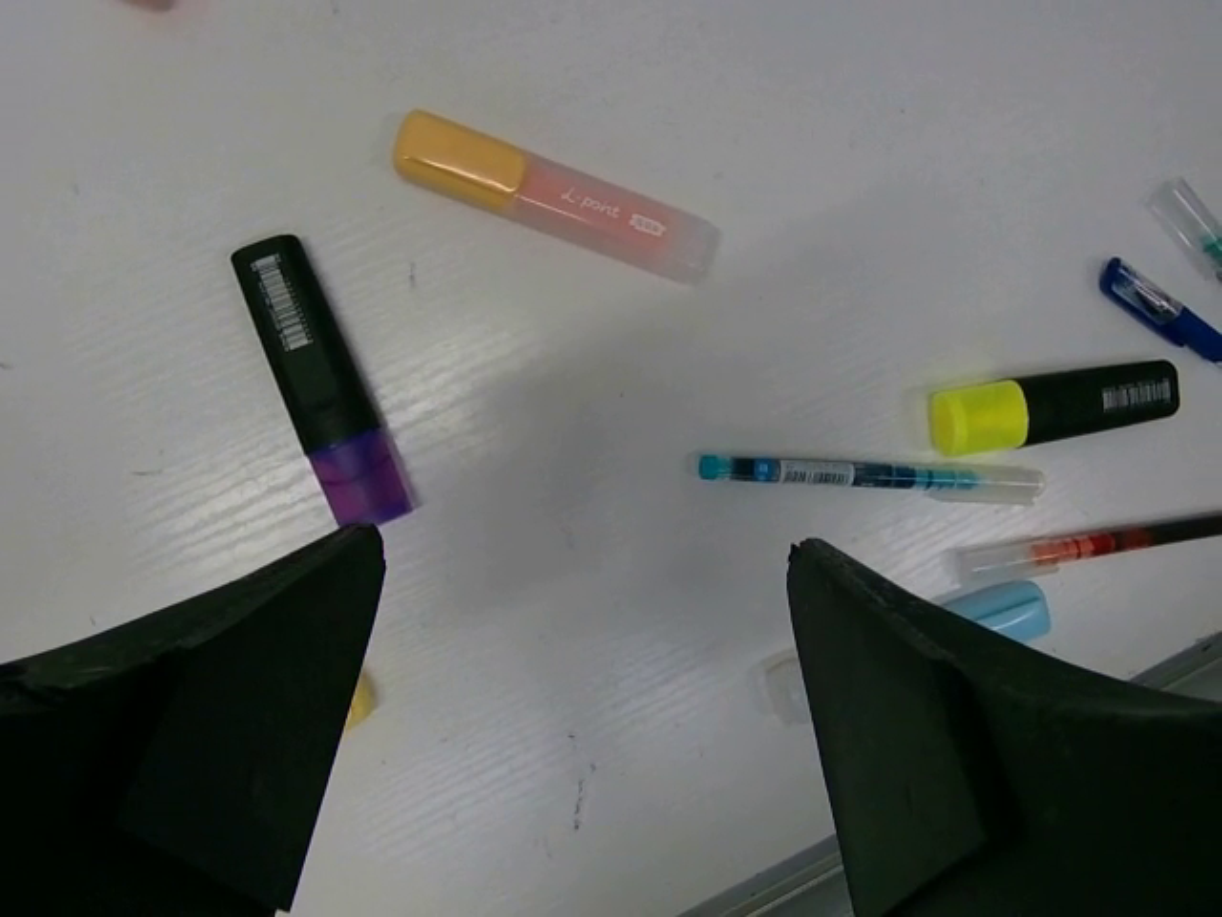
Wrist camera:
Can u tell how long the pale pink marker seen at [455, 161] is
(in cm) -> 11.9 cm
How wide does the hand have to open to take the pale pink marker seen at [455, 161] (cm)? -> 2.3 cm
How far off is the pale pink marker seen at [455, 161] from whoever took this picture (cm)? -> 25.6 cm
